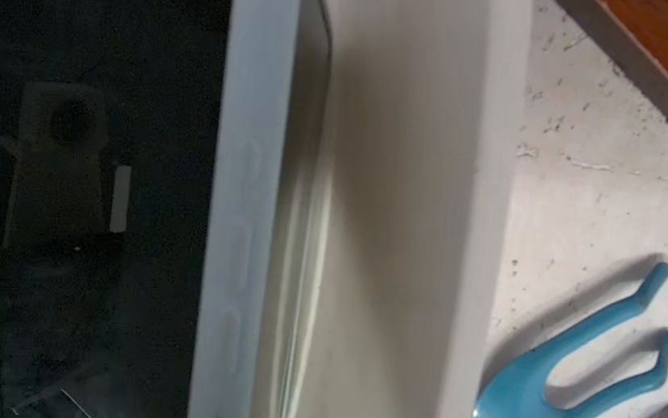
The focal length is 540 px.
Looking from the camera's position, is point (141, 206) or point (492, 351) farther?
point (492, 351)

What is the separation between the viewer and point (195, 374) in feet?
0.28

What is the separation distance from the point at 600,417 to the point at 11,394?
210 millimetres

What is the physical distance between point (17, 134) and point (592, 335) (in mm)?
196

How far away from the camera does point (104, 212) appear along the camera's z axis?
140 mm

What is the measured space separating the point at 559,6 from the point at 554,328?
10.5 centimetres

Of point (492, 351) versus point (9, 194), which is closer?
point (9, 194)

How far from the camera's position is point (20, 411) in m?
0.14

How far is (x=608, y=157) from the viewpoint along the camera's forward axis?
0.20m

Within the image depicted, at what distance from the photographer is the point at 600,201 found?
201 millimetres

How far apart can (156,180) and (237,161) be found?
6.6 cm

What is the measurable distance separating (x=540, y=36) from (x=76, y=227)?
155mm

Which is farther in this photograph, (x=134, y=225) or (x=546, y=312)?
(x=546, y=312)

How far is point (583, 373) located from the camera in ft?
0.68

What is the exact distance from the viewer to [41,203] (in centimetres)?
13.5

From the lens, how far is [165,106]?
0.465 feet

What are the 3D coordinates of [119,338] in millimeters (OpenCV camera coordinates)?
(-59, 33, 145)

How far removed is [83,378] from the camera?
0.14m

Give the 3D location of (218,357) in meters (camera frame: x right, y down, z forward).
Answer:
(-0.019, 0.022, 0.084)

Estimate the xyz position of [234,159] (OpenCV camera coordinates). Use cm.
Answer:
(-1.6, -0.7, 8.6)
